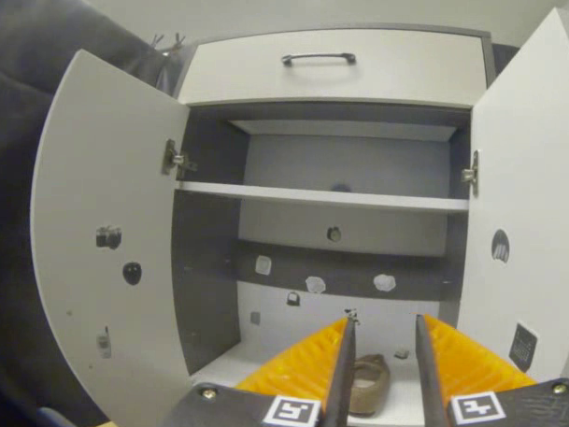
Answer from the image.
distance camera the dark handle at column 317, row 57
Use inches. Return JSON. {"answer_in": 15.5}
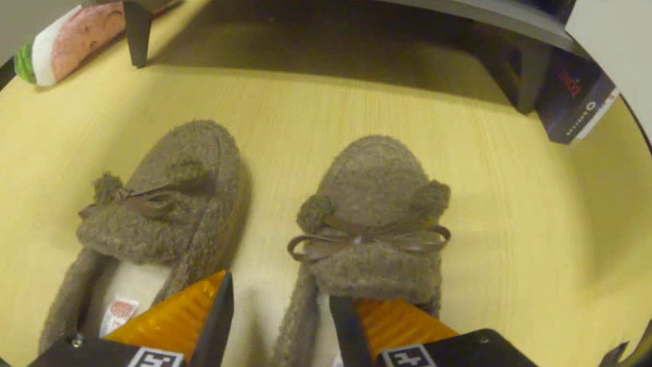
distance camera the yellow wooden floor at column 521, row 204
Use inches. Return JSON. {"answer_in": 9.4}
